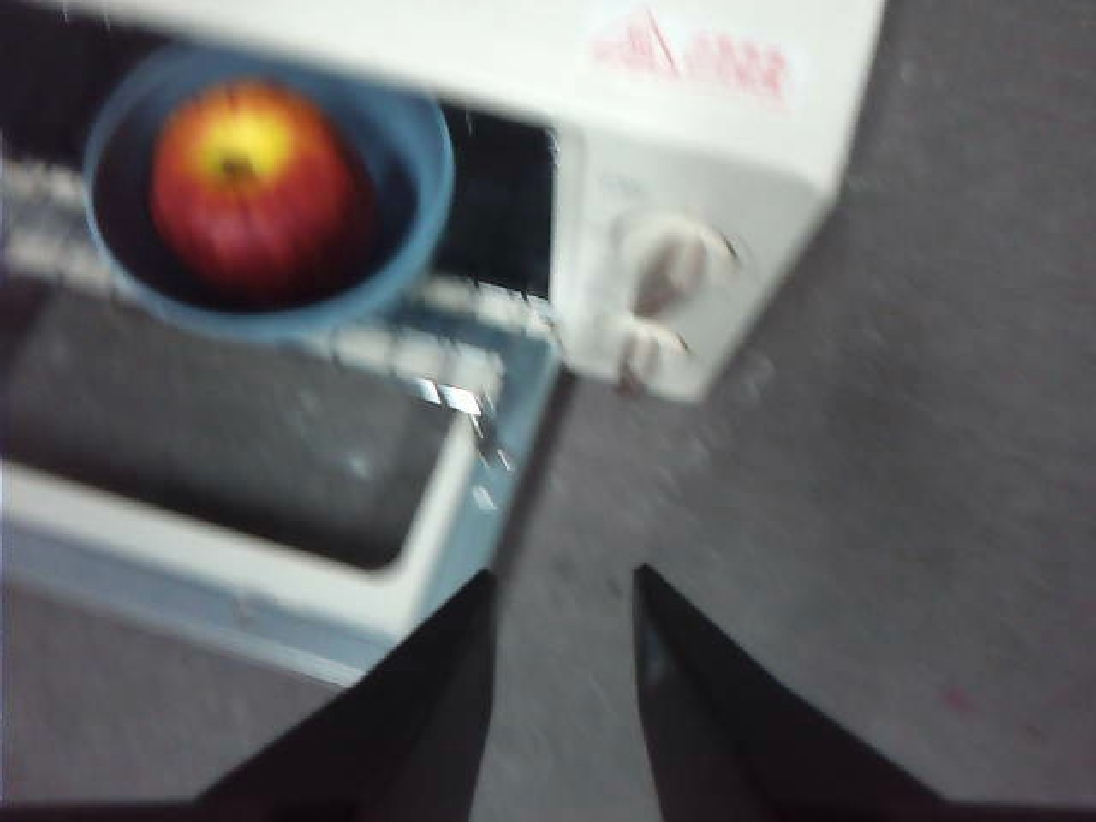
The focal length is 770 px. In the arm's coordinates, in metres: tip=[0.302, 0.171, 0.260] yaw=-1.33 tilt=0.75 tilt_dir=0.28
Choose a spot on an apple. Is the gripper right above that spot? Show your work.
Apple: at (254, 180)
Where the gripper would land: (578, 671)
Gap right in the picture ≈ -0.104 m
Gap up in the picture ≈ 0.144 m
Picture right, in the arm's axes = (cos(yaw), sin(yaw)) = (cos(-1.33), sin(-1.33)) = (0.238, -0.971)
Picture up, in the arm's axes = (-sin(yaw), cos(yaw)) = (0.971, 0.238)
Move = gap right × picture right + gap up × picture up = -0.104 × (0.238, -0.971) + 0.144 × (0.971, 0.238) = (0.115, 0.135) m
Target = tip + move = (0.302, 0.171) + (0.115, 0.135) = (0.417, 0.306) m
Distance to move = √(0.115² + 0.135²) = 0.177 m
Lined up (within 0.02 m)? 0.177 ≥ 0.02, so no
